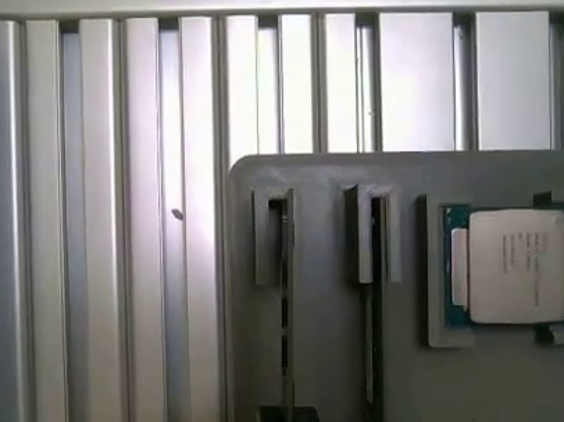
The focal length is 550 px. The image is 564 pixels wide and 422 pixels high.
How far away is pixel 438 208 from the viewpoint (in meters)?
0.209

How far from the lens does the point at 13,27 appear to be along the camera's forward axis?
0.219 metres

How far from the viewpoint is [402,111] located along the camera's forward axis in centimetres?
22.8

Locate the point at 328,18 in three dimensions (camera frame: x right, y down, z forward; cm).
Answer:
(1.8, -7.8, 23.0)

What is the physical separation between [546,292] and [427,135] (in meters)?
0.075

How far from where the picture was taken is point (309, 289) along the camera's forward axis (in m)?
0.213

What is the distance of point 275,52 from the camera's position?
23.0 cm

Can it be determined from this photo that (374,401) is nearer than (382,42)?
Yes

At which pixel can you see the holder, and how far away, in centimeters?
(467, 403), 21.4 centimeters

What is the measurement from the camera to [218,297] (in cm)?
21.8

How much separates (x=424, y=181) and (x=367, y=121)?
3.4 cm

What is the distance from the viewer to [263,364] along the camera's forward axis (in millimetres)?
212

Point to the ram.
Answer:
(288,301)

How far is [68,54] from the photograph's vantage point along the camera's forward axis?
0.741ft

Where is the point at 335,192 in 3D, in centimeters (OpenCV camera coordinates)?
(2.1, -0.7, 21.7)

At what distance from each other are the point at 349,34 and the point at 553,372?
0.518ft

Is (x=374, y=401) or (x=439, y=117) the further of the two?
(x=439, y=117)
